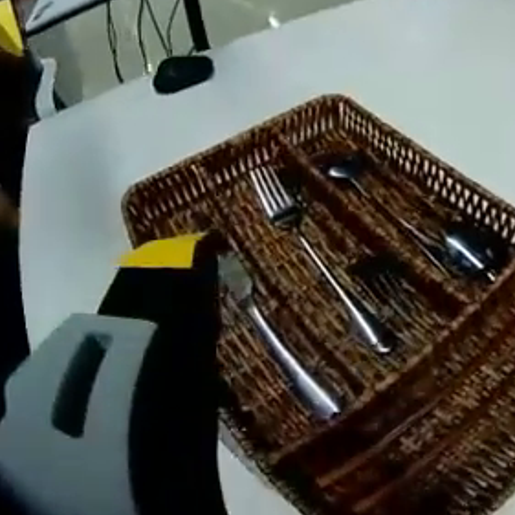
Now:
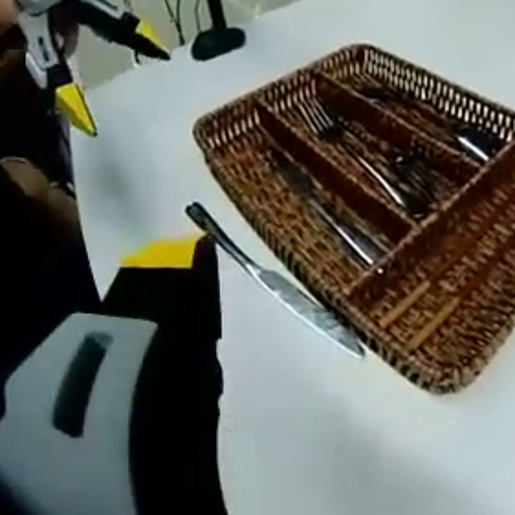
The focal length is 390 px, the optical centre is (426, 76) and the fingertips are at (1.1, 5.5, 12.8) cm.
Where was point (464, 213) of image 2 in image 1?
[443, 352]
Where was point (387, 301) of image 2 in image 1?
[333, 458]
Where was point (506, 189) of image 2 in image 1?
[503, 315]
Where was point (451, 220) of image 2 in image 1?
[426, 364]
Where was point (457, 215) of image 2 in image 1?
[434, 356]
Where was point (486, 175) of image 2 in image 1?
[478, 310]
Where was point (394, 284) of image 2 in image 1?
[345, 440]
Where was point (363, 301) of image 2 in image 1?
[303, 459]
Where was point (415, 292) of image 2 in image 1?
[369, 448]
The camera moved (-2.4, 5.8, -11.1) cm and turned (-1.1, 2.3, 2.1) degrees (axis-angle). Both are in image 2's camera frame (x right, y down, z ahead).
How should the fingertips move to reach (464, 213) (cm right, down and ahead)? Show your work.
Same point in image 1: (443, 352)
Lens distortion: too large to triangulate
Estimated depth: about 31.8 cm
Right of the camera: about 3.2 cm
Down from the camera: about 11.8 cm
From the fingertips = (right, down, depth) - fingertips = (3.2, 11.8, 31.8) - (1.1, 5.5, 12.8) = (2.1, 6.3, 19.0) cm
Between the fingers? no
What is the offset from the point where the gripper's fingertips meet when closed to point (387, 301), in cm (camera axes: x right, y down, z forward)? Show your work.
Same point in image 1: (333, 458)
Lens distortion: too large to triangulate
Estimated depth: about 25.4 cm
Right of the camera: about -2.9 cm
Down from the camera: about 16.8 cm
From the fingertips = (right, down, depth) - fingertips = (-2.9, 16.8, 25.4) - (1.1, 5.5, 12.8) = (-4.0, 11.3, 12.6) cm
Between the fingers? no
